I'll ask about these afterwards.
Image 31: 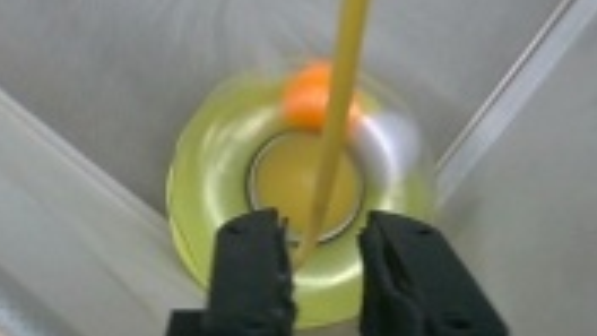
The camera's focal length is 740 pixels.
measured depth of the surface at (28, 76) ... 28.3 cm
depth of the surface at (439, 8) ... 29.1 cm
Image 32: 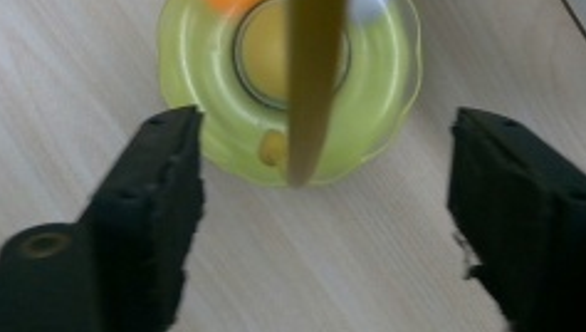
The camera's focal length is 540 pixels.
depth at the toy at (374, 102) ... 17.3 cm
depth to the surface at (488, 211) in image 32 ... 8.9 cm
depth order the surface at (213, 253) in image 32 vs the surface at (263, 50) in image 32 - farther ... the surface at (213, 253) in image 32
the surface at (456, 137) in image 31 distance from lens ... 29.0 cm
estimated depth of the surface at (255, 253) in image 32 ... 22.9 cm
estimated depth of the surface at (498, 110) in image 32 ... 23.3 cm
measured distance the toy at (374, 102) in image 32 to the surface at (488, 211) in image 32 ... 8.9 cm
